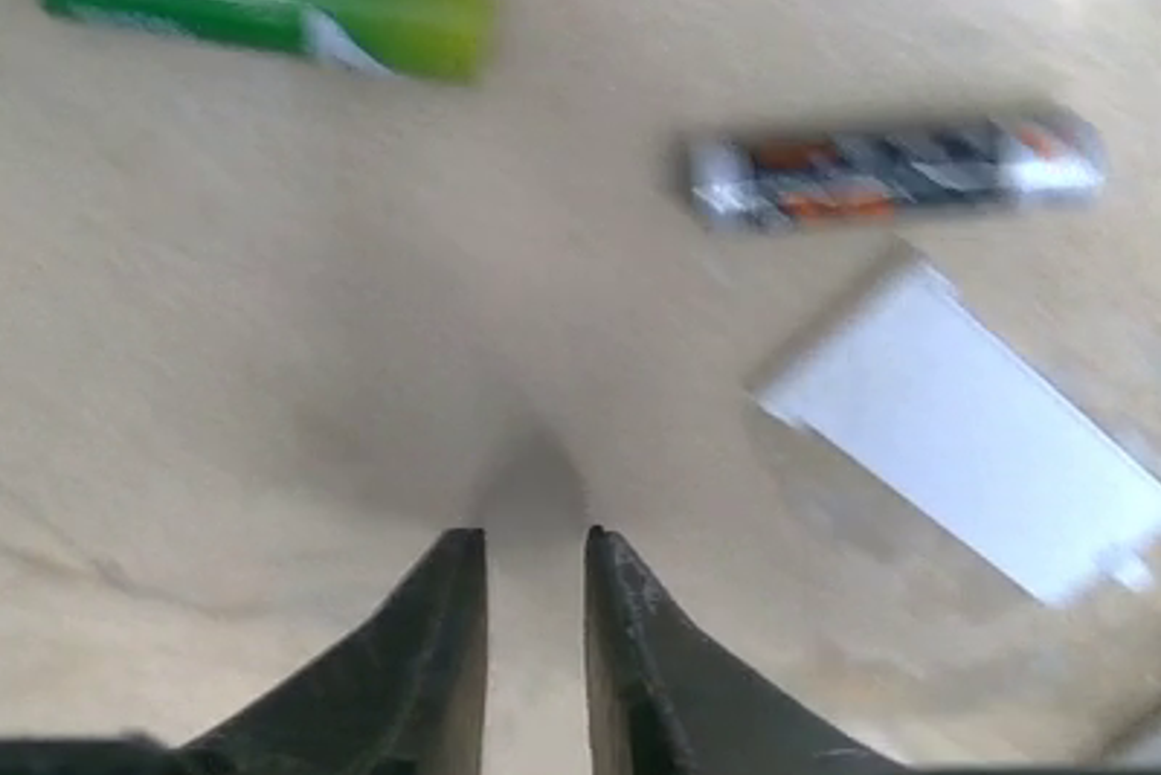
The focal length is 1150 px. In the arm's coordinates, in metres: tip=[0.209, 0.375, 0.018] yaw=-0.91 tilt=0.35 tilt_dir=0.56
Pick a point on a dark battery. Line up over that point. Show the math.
Dark battery: at (997, 161)
Where the gripper would land: (533, 520)
Gap right in the image ≈ 0.051 m
Gap up in the image ≈ 0.051 m
Image right, in the arm's axes = (cos(yaw), sin(yaw)) = (cos(-0.91), sin(-0.91)) = (0.614, -0.790)
Image up, in the arm's axes = (-sin(yaw), cos(yaw)) = (0.790, 0.614)
Move = gap right × image right + gap up × image up = 0.051 × (0.614, -0.790) + 0.051 × (0.790, 0.614) = (0.072, -0.009) m
New position = tip + move = (0.209, 0.375) + (0.072, -0.009) = (0.281, 0.366) m
Length of the move = √(0.072² + (-0.009)²) = 0.073 m
Lined up to begin with (within 0.02 m)? 0.073 ≥ 0.02, so no
